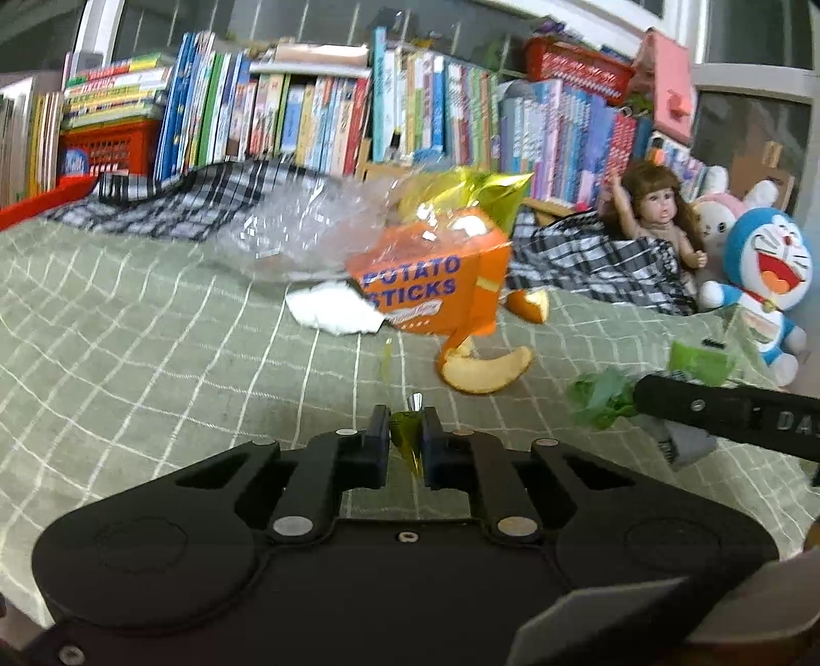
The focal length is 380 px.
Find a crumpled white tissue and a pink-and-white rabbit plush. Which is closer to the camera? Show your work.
Crumpled white tissue: at (333, 308), depth: about 25.5 cm
Pink-and-white rabbit plush: at (718, 215), depth: about 48.0 cm
Compare the depths: 25.5 < 48.0
Answer: crumpled white tissue
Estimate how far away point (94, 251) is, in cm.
25.5
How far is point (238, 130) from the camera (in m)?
0.540
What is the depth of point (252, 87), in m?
0.504
